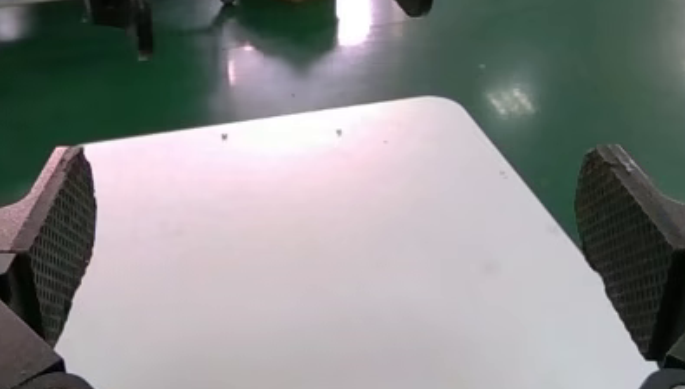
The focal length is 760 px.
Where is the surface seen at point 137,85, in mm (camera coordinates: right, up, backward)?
(-685, 361, -2460)

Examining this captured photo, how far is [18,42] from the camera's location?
2714 mm

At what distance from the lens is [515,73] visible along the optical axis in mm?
2522

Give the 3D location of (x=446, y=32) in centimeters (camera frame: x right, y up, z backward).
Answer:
(37.5, 59.4, -275.9)

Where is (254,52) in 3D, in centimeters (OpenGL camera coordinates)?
(-31.7, 50.3, -264.2)

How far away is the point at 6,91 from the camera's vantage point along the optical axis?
2447 millimetres

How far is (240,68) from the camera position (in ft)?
8.379

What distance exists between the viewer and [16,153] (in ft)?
7.111

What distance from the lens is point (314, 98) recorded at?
240.8 cm

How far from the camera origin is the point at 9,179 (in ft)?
6.791

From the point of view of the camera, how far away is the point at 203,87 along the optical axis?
8.068ft

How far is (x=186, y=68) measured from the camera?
255.6 centimetres
